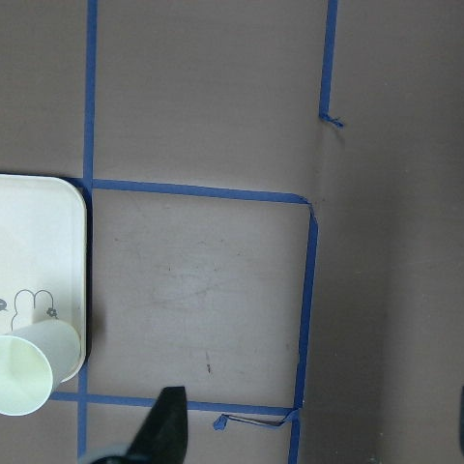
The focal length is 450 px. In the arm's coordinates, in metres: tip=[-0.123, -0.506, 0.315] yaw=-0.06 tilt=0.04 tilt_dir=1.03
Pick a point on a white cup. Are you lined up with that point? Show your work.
White cup: pixel (27, 362)
Going straight down, the gripper lands at: (301, 264)
Gap right in the image ≈ -0.296 m
Gap up in the image ≈ -0.097 m
Image right, in the arm's axes = (cos(yaw), sin(yaw)) = (cos(-0.06), sin(-0.06)) = (0.998, -0.060)
Image up, in the arm's axes = (-sin(yaw), cos(yaw)) = (0.060, 0.998)
Move = gap right * image right + gap up * image up = -0.296 * (0.998, -0.060) + (-0.097) * (0.060, 0.998) = (-0.301, -0.079) m
New position = tip + move = (-0.123, -0.506) + (-0.301, -0.079) = (-0.424, -0.585) m
Length of the move = sqrt((-0.301)^2 + (-0.079)^2) = 0.311 m
Lined up (within 0.02 m)? 0.311 >= 0.02, so no
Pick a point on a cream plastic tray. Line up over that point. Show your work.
Cream plastic tray: pixel (34, 217)
Going straight down, the gripper lands at: (301, 264)
Gap right in the image ≈ -0.282 m
Gap up in the image ≈ 0.057 m
Image right, in the arm's axes = (cos(yaw), sin(yaw)) = (cos(-0.06), sin(-0.06)) = (0.998, -0.060)
Image up, in the arm's axes = (-sin(yaw), cos(yaw)) = (0.060, 0.998)
Move = gap right * image right + gap up * image up = -0.282 * (0.998, -0.060) + 0.057 * (0.060, 0.998) = (-0.278, 0.074) m
New position = tip + move = (-0.123, -0.506) + (-0.278, 0.074) = (-0.401, -0.432) m
Length of the move = sqrt((-0.278)^2 + 0.074^2) = 0.288 m
Lined up before moving (within 0.02 m)? 0.288 >= 0.02, so no
